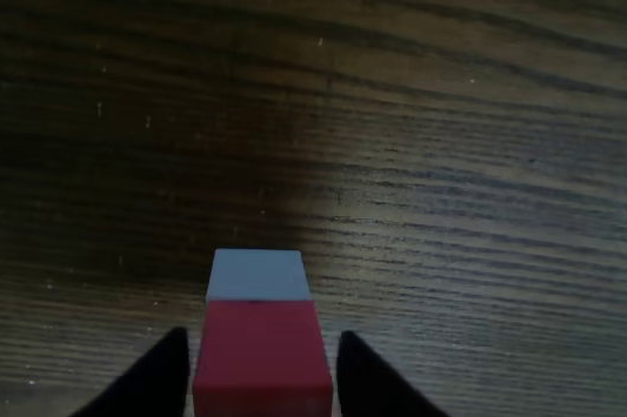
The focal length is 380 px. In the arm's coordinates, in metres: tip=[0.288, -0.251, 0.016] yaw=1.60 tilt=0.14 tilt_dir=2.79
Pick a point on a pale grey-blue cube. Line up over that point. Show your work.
Pale grey-blue cube: pixel (257, 275)
Going straight down, the gripper lands at: (256, 295)
Error right in the image: about -0.001 m
Error up in the image: about 0.017 m
Image right, in the arm's axes = (cos(yaw), sin(yaw)) = (cos(1.60), sin(1.60)) = (-0.029, 1.000)
Image up, in the arm's axes = (-sin(yaw), cos(yaw)) = (-1.000, -0.029)
Move = error right * image right + error up * image up = -0.001 * (-0.029, 1.000) + 0.017 * (-1.000, -0.029) = (-0.017, -0.001) m
New position = tip + move = (0.288, -0.251) + (-0.017, -0.001) = (0.271, -0.252) m
Length of the move = sqrt((-0.017)^2 + (-0.001)^2) = 0.017 m
Lined up to begin with (within 0.02 m)? 0.017 < 0.02, so yes
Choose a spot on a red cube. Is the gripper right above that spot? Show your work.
Red cube: pixel (261, 383)
Going straight down, the gripper lands at: (256, 295)
Error right in the image: about -0.001 m
Error up in the image: about 0.016 m (as if seen from straight overhead; perspective puts the point's pixel below the landing spot)
Image right, in the arm's axes = (cos(yaw), sin(yaw)) = (cos(1.60), sin(1.60)) = (-0.029, 1.000)
Image up, in the arm's axes = (-sin(yaw), cos(yaw)) = (-1.000, -0.029)
Move = error right * image right + error up * image up = -0.001 * (-0.029, 1.000) + 0.016 * (-1.000, -0.029) = (-0.016, -0.001) m
New position = tip + move = (0.288, -0.251) + (-0.016, -0.001) = (0.272, -0.252) m
Length of the move = sqrt((-0.016)^2 + (-0.001)^2) = 0.016 m
Lined up (within 0.02 m)? 0.016 < 0.02, so yes
